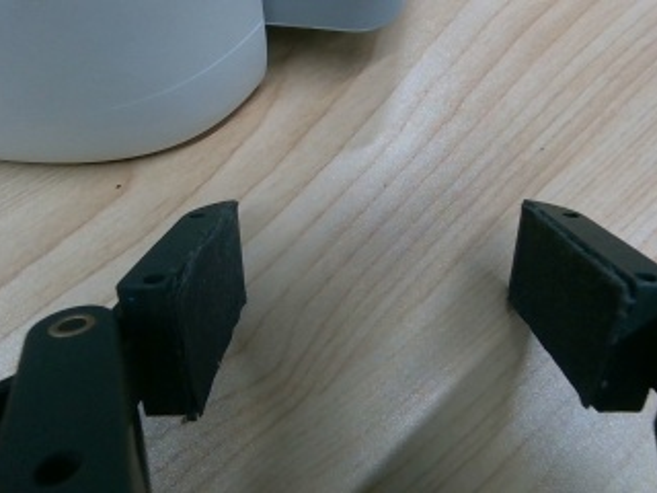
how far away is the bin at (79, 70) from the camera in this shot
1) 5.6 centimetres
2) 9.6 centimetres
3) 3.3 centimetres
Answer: 2
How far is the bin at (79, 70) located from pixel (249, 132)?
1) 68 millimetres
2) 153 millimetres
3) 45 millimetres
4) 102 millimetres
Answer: 3
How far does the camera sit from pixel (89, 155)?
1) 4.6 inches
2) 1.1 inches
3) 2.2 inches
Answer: 1
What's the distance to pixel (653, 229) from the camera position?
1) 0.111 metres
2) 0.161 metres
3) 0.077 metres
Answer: 1
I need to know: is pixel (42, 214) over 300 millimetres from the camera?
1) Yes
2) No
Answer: 2
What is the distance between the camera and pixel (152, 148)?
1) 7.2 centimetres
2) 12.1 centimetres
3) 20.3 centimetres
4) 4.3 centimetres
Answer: 2
